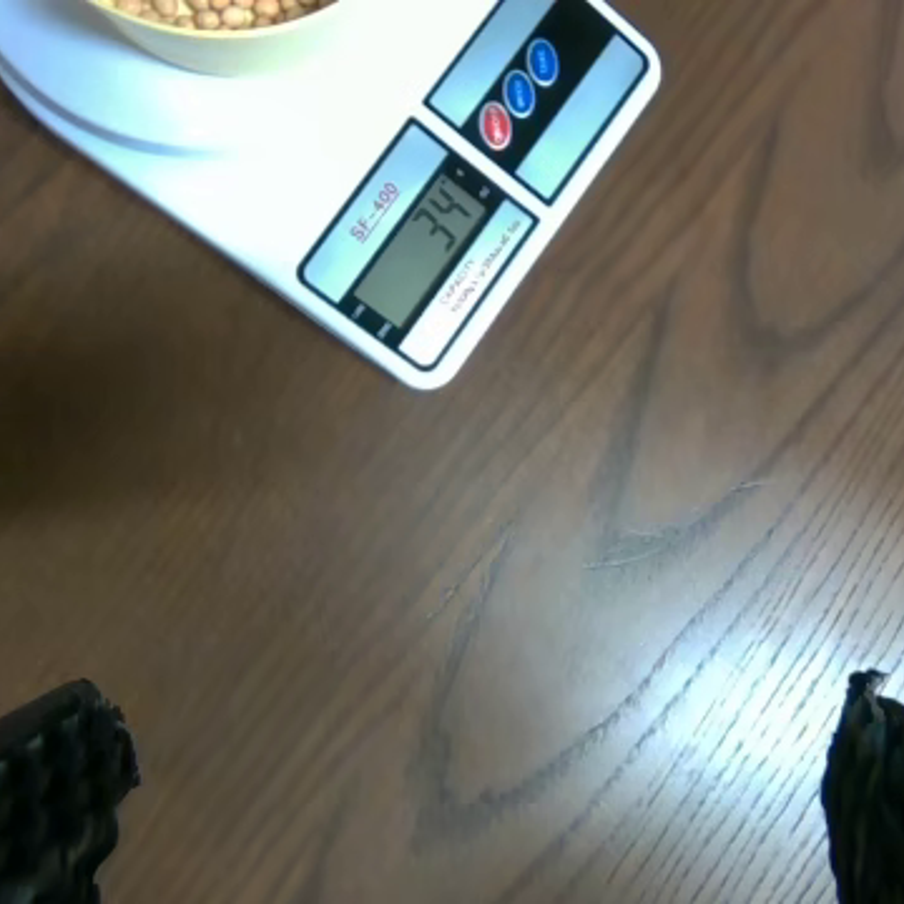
Is moving up or moving down in the wrist cam view what aims the gripper at the bowl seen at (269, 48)?
Answer:
Up
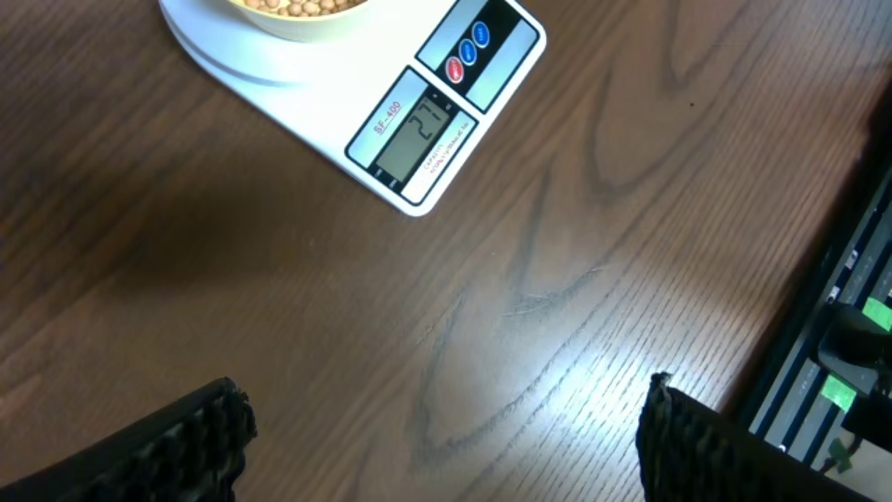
Is moving up or moving down in the wrist cam view what aims the gripper at the display?
Answer:
Up
